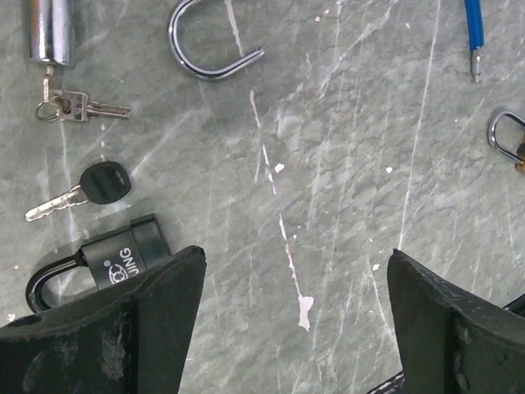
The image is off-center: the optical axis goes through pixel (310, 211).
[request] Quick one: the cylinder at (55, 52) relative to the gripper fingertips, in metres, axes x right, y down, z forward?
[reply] (-0.137, -0.106, 0.058)
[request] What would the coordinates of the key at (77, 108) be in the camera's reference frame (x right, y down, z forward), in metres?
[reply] (-0.146, -0.064, 0.232)
